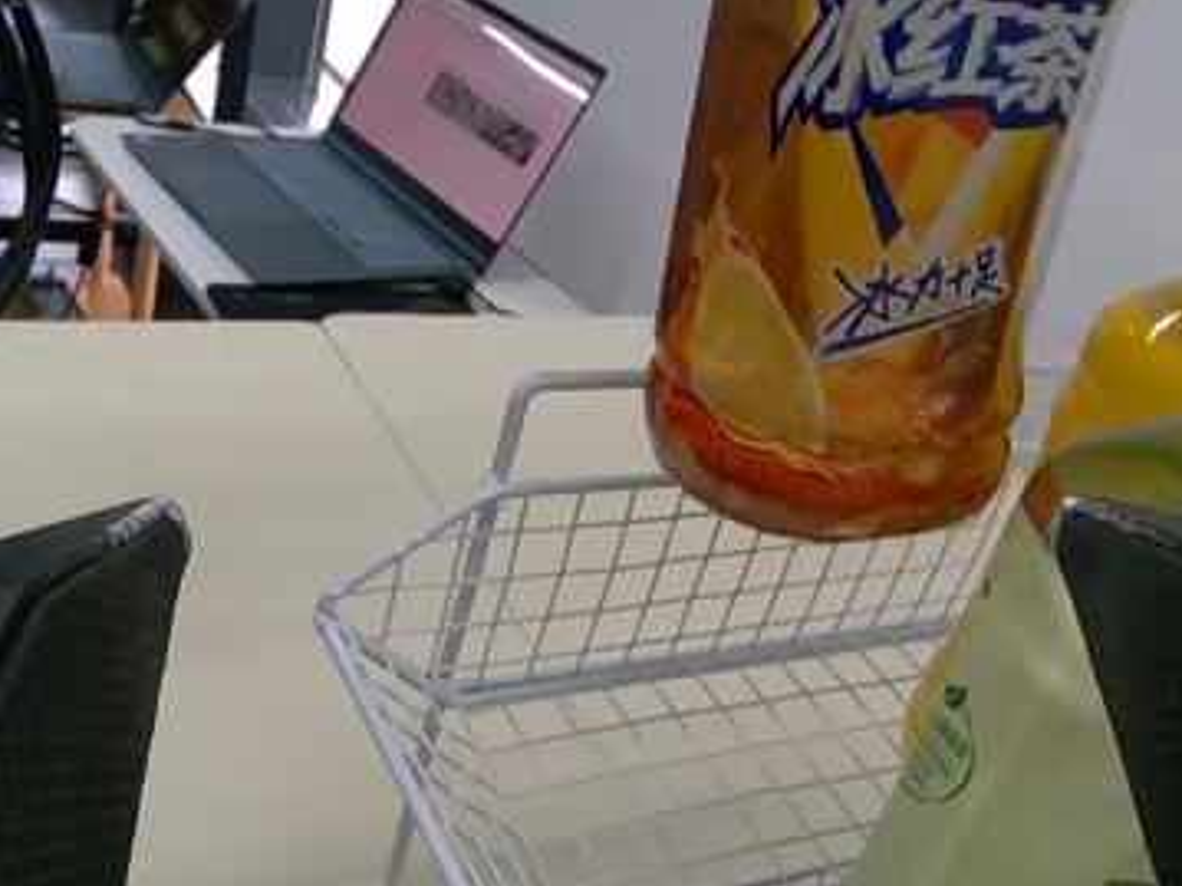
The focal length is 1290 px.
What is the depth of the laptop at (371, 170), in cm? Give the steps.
Real size ~ 36.6 cm
Endpoints: (227, 255), (574, 52)
Size in pixels = sqrt((574 - 227)**2 + (255 - 52)**2) = 402 px
Distance from the camera = focal length * real size / size in pixels = 1290 * 36.6 / 402 = 117.4 cm
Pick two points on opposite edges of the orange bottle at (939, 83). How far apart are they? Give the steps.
Real size ~ 5.2 cm
Endpoints: (712, 17), (1069, 122)
Size in pixels = sqrt((1069 - 712)**2 + (122 - 17)**2) = 372 px
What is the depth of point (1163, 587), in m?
0.088
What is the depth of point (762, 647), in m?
0.314
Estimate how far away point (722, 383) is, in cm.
19.8
